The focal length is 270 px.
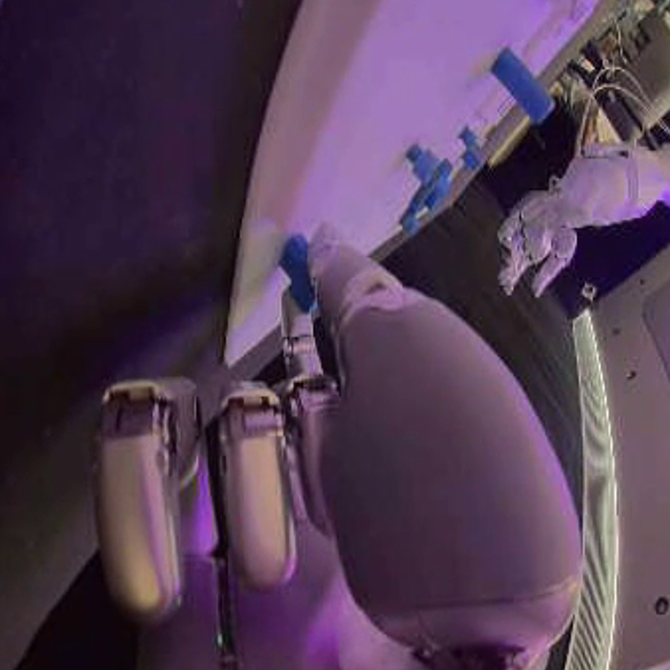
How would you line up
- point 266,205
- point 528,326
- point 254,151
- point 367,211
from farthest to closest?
point 528,326, point 367,211, point 266,205, point 254,151

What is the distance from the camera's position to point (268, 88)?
5.2 centimetres

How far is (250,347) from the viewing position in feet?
0.679

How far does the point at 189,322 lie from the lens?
4.13 inches

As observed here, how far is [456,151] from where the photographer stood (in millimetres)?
255

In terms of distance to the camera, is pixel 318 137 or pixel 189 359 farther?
pixel 189 359

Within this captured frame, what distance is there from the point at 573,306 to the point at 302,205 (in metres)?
3.165

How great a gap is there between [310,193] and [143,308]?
0.071 metres

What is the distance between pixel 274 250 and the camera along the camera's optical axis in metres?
0.119

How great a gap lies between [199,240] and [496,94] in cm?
25.0

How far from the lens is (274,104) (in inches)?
2.19

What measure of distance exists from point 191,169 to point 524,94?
0.158m

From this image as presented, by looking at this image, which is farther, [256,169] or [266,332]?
[266,332]

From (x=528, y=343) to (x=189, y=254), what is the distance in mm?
1657

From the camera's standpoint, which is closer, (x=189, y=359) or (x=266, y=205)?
(x=266, y=205)

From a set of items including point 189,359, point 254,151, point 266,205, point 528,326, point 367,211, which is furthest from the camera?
point 528,326

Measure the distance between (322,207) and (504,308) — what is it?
1.515 m

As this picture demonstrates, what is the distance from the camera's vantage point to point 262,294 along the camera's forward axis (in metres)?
0.147

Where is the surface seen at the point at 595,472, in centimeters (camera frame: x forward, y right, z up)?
(96.5, 148.1, -61.8)

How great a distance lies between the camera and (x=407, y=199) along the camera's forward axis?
24.8 cm

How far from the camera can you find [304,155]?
0.265ft

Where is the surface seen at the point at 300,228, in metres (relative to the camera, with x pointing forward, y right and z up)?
(0.124, -0.017, 0.041)

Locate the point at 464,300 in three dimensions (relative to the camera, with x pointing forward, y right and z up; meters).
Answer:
(1.128, 0.594, 0.135)
